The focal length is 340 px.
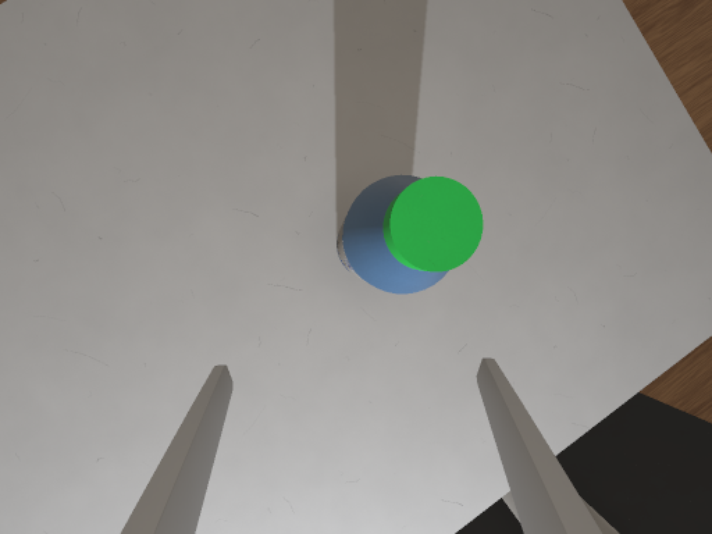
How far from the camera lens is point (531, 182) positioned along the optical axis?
0.269 metres

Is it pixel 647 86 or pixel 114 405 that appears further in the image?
pixel 647 86

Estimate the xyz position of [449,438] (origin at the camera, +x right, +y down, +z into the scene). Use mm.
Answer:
(75, 136, 268)

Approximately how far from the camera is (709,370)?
3.854 ft

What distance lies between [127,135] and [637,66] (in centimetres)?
40.0

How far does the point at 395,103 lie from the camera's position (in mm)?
258

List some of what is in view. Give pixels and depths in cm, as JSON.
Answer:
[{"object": "bottle", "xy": [415, 230], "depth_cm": 10.5}]

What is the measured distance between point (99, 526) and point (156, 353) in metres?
0.132

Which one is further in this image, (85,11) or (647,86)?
(647,86)

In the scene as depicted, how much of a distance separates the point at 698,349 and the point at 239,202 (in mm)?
1604

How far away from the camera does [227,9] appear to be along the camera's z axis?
0.806ft

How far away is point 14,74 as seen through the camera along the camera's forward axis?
0.769 ft

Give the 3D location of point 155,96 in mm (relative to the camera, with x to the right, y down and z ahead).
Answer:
(-144, -122, 243)

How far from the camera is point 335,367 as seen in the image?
10.20 inches

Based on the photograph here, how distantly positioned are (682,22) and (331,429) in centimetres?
169.9

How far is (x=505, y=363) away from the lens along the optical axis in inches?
10.67

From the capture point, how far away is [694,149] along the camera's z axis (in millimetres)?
281
